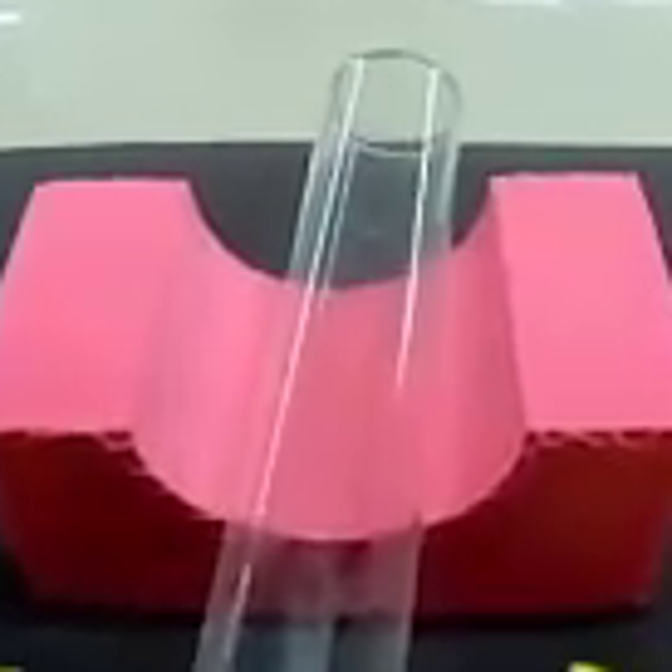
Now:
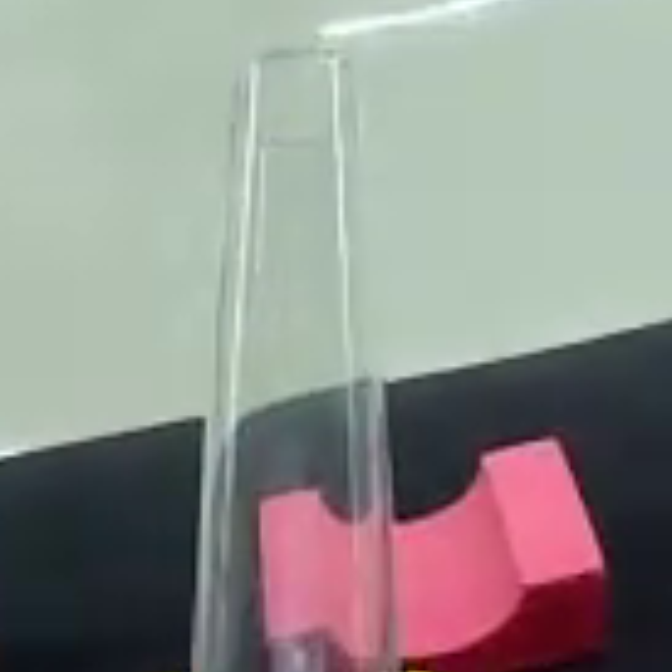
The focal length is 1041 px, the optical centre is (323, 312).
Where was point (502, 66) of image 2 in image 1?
[605, 41]
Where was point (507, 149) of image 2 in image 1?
[593, 123]
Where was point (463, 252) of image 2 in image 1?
hidden
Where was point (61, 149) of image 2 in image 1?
[134, 36]
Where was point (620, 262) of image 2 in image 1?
out of view
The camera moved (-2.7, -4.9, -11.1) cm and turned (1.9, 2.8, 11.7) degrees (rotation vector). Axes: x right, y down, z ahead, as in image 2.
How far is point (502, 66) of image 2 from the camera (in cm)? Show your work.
Same point in image 1: (605, 41)
Lens distortion: too large to triangulate
Depth ≈ 212.3 cm
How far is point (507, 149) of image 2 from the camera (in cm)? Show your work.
Same point in image 1: (593, 123)
Lens distortion: too large to triangulate
Depth ≈ 188.1 cm
